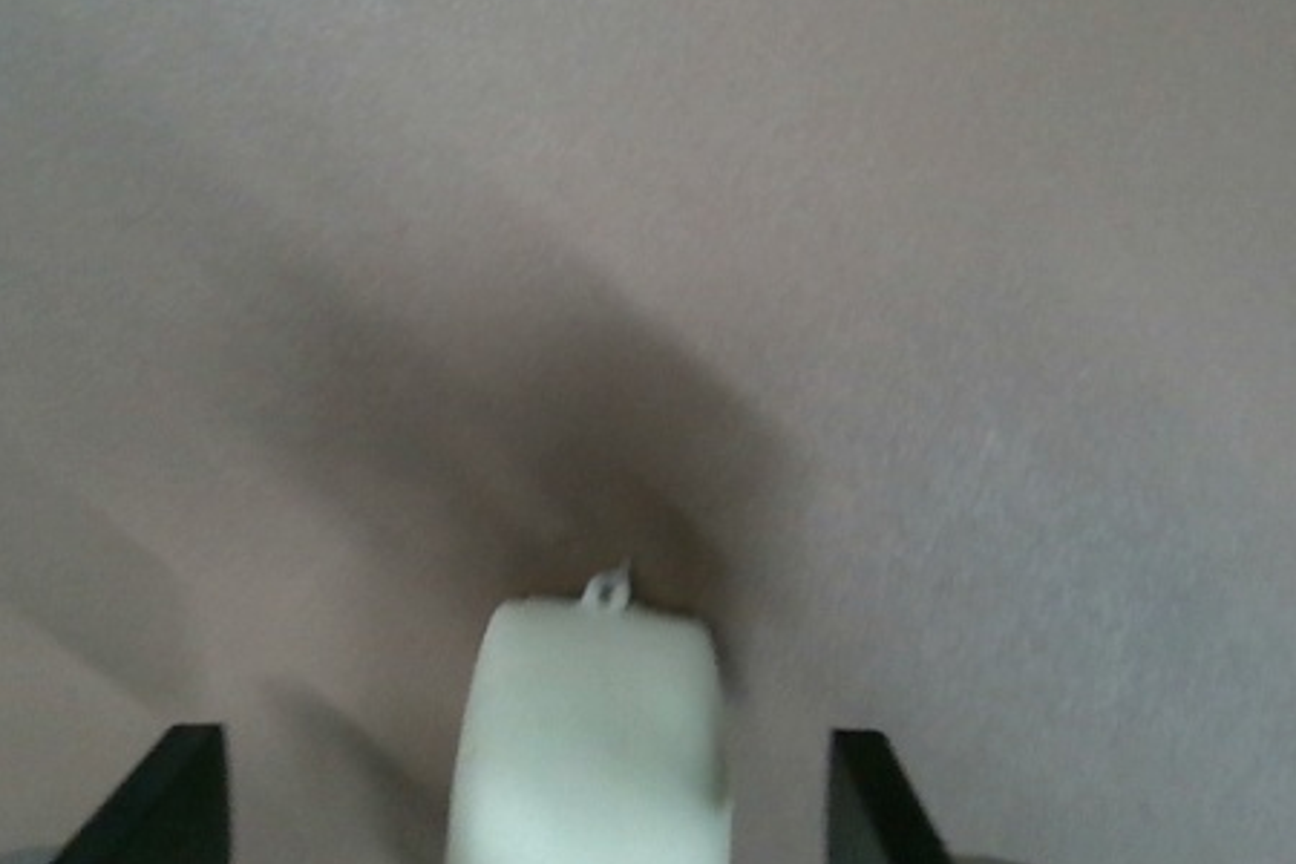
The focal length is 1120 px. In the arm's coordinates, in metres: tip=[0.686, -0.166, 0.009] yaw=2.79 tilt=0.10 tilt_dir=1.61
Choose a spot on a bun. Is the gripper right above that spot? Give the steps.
Bun: at (588, 816)
Where the gripper would land: (526, 803)
Error right in the image ≈ 0.009 m
Error up in the image ≈ 0.016 m
Image right, in the arm's axes = (cos(yaw), sin(yaw)) = (cos(2.79), sin(2.79)) = (-0.939, 0.344)
Image up, in the arm's axes = (-sin(yaw), cos(yaw)) = (-0.344, -0.939)
Move = error right × image right + error up × image up = 0.009 × (-0.939, 0.344) + 0.016 × (-0.344, -0.939) = (-0.014, -0.012) m
Target = tip + move = (0.686, -0.166) + (-0.014, -0.012) = (0.672, -0.178) m
Distance to move = √((-0.014)² + (-0.012)²) = 0.018 m
Lined up (within 0.02 m)? 0.018 < 0.02, so yes
